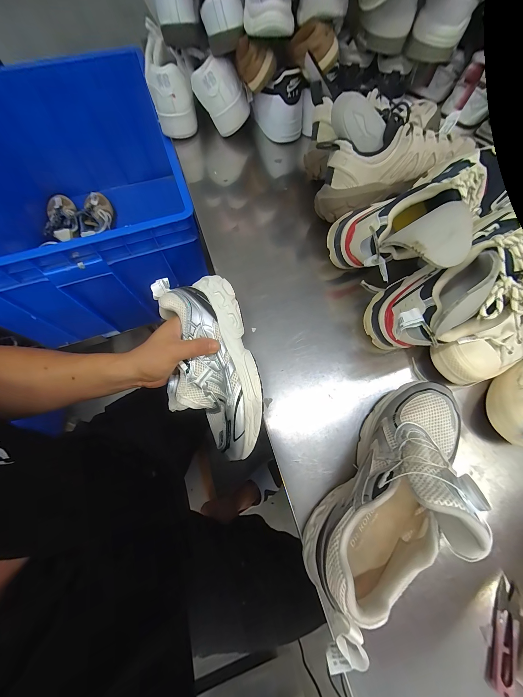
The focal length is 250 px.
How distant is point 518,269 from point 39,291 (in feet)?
2.71

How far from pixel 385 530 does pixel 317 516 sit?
7.4 centimetres

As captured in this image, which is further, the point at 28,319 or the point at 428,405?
the point at 28,319

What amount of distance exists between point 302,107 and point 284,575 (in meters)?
0.97

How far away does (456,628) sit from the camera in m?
0.28

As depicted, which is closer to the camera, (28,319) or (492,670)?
(492,670)

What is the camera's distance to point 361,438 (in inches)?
13.34

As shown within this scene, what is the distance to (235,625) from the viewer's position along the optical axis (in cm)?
44.4

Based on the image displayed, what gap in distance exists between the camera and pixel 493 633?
27.5 centimetres

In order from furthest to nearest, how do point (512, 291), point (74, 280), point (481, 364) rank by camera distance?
point (74, 280) → point (481, 364) → point (512, 291)

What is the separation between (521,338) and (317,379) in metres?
0.28

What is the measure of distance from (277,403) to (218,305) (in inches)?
6.45

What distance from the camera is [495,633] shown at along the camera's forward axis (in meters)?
0.28

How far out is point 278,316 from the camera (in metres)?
0.41

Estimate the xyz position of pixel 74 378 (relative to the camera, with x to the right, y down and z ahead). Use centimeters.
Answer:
(-24.1, 3.9, 32.3)

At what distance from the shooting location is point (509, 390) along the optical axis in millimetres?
330

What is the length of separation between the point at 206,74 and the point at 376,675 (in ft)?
3.23

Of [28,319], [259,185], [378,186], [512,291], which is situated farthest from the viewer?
[259,185]

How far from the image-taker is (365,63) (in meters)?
0.56

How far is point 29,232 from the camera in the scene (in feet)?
3.41

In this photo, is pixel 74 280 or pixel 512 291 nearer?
pixel 512 291

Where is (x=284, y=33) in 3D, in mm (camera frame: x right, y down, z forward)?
(42, -579, 457)

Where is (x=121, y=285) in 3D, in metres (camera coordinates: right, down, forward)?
(-0.338, -0.150, 0.601)
